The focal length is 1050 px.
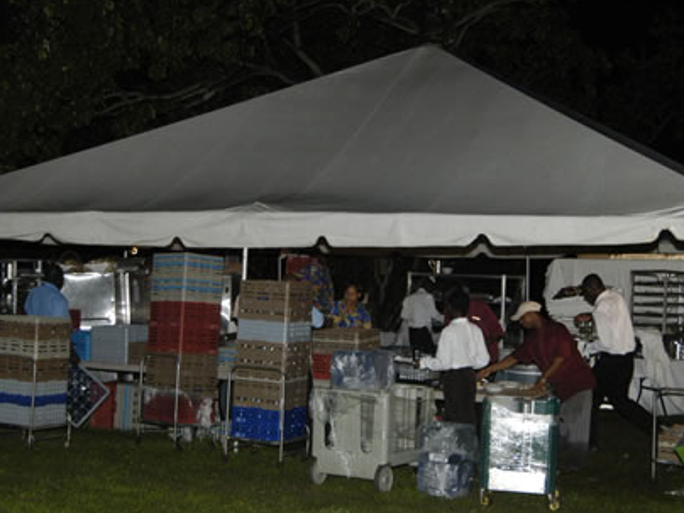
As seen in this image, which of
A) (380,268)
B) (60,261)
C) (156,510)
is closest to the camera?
(156,510)

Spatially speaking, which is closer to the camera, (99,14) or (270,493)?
(270,493)

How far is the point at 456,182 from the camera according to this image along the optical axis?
9.49 m

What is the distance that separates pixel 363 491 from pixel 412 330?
7.12m

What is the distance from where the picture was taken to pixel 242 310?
9504 millimetres

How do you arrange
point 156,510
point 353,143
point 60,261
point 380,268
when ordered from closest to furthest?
point 156,510, point 353,143, point 60,261, point 380,268

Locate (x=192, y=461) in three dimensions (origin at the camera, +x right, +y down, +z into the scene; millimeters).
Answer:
(-1379, 1886, 9660)

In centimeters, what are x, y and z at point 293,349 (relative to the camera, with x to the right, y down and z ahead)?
(-43, 84, 944)

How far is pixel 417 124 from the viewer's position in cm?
1077

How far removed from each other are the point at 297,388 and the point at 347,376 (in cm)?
110

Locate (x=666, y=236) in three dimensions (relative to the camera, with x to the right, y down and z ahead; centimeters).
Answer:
(275, -17, 894)

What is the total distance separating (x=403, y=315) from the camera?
52.0ft

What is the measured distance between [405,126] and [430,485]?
13.1ft

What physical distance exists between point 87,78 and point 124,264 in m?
3.06

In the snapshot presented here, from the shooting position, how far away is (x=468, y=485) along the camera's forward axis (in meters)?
8.39

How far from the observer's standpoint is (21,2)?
17.4 meters

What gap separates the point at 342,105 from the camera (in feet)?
37.8

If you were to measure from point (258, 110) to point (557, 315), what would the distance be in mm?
6257

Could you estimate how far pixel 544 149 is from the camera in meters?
9.76

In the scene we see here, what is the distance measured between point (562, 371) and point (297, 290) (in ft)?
8.04

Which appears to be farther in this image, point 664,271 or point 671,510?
point 664,271

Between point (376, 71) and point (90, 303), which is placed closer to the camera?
point (376, 71)

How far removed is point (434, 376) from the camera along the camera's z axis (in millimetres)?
9504
